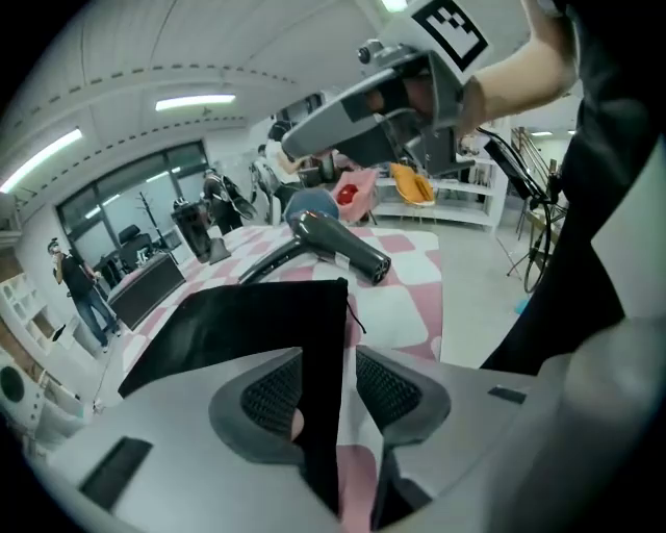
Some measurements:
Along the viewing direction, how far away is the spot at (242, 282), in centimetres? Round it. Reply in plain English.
Roughly 26 cm from the viewpoint.
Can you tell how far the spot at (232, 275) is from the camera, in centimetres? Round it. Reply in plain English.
Estimated at 33 cm.
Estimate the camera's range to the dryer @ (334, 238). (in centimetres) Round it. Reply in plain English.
The depth is 26 cm.
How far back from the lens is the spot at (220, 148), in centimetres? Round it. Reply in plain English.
Approximately 277 cm.
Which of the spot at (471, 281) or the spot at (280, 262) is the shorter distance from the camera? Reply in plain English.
Looks like the spot at (280, 262).
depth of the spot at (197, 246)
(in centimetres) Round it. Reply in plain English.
The camera is 40 cm from the spot at (197, 246).
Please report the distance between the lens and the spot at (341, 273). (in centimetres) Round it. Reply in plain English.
I'd estimate 27 cm.
